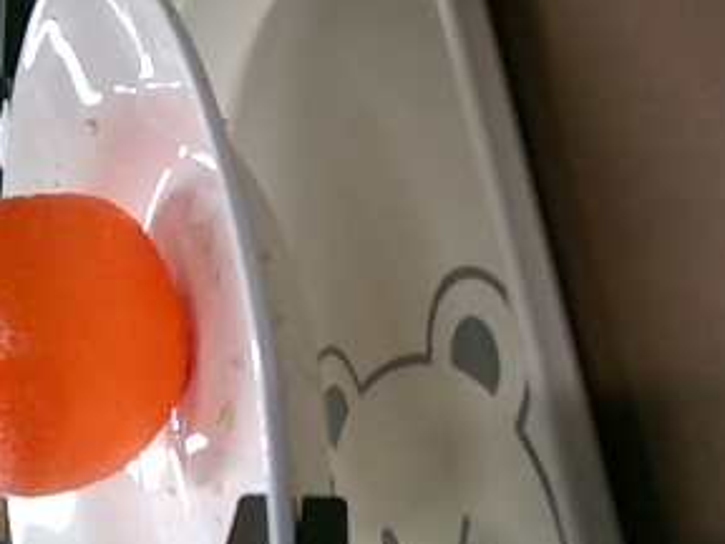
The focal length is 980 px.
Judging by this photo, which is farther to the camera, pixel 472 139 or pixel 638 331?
pixel 472 139

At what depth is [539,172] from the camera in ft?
0.56

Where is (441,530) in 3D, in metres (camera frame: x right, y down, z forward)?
(0.017, 0.054, 0.208)

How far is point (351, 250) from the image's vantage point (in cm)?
23.8

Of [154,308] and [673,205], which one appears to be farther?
[154,308]

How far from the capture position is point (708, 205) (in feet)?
0.45

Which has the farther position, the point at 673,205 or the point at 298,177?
the point at 298,177

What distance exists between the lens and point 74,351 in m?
0.22

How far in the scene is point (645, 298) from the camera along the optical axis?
5.86 inches

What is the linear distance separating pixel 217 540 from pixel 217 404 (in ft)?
0.11

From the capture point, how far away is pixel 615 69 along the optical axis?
0.494 feet

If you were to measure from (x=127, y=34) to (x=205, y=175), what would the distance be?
37 mm

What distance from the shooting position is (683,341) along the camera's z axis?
5.61 inches

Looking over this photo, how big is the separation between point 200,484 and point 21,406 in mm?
49

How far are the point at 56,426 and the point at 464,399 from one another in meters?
0.09

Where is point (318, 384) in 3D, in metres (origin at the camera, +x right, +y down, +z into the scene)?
(-0.008, 0.019, 0.171)

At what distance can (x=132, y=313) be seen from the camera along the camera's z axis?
0.23 metres

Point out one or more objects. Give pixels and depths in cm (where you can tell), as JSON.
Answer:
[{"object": "orange", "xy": [49, 341], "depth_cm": 22.0}, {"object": "plate", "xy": [245, 326]}, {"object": "tray", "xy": [396, 99], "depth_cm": 21.1}]
